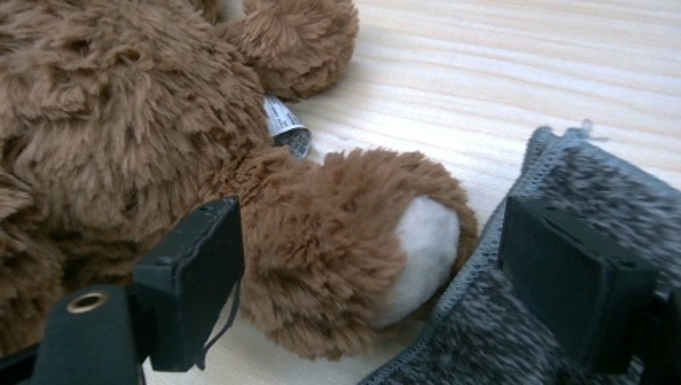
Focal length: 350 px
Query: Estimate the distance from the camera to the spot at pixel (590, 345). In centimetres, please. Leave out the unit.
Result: 6.5
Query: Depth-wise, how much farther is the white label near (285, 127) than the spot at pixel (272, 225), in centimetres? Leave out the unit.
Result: 4.5
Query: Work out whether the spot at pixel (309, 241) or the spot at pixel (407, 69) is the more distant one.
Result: spot at pixel (407, 69)
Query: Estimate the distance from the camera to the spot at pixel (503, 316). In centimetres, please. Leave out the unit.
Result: 11.8
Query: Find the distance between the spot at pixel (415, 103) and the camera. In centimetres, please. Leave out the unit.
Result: 19.0
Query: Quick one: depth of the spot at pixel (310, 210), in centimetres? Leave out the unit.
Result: 13.0
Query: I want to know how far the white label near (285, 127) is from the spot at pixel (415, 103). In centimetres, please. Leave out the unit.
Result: 7.2
